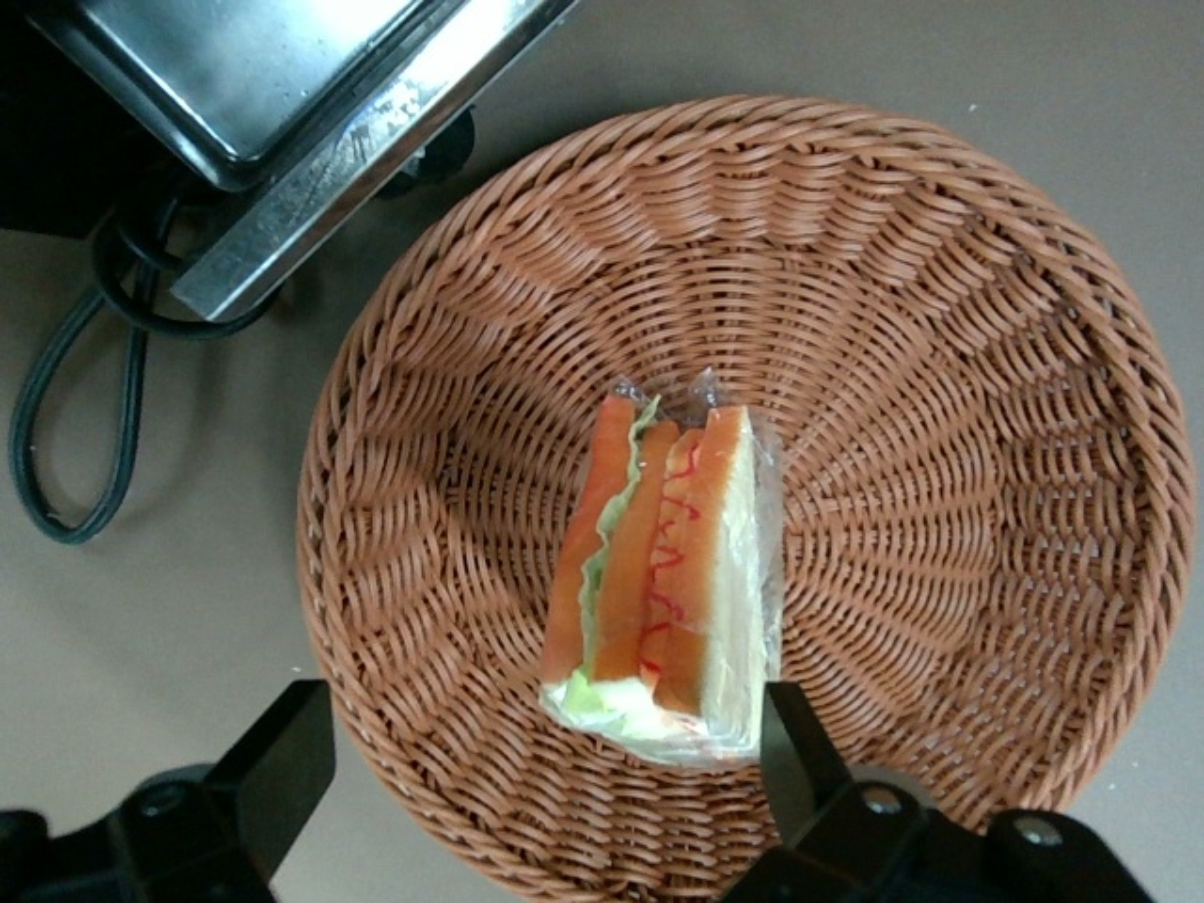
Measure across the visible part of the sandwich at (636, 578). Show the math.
Physical size ≈ 6.1 cm
Edges: (556, 571), (762, 589)
Apparent size = √((762 − 556)² + (589 − 571)²) = 207 px
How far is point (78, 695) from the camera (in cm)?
30.9
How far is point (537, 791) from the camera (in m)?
0.28
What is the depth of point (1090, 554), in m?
0.25
